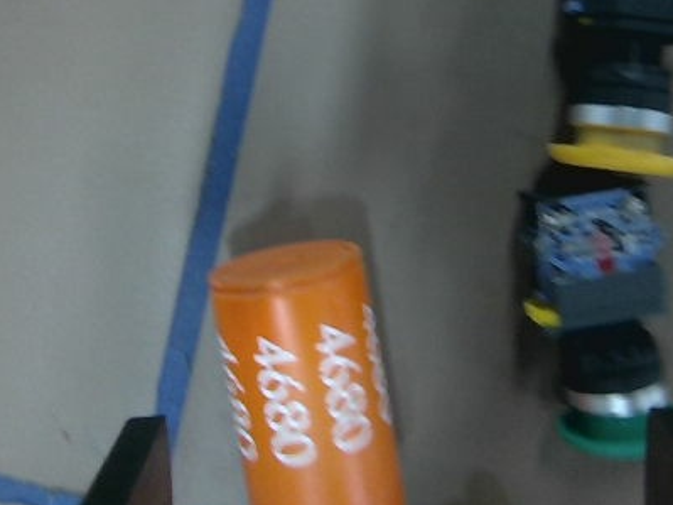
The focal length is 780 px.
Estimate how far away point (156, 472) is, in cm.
13.6
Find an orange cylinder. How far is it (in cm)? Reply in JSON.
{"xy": [296, 323], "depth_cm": 21.3}
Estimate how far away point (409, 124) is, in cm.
25.5
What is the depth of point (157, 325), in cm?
25.9
